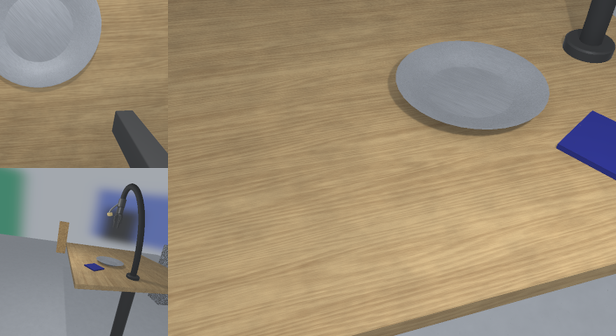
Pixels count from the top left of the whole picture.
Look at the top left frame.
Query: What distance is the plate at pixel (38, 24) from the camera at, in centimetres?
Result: 36.5 cm
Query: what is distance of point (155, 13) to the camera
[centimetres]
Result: 42.1 cm
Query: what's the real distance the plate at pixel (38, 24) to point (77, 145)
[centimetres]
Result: 34.1 cm
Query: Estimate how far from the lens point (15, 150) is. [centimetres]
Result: 50.9 cm
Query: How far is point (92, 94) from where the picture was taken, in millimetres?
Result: 480 mm
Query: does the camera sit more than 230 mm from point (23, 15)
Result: Yes
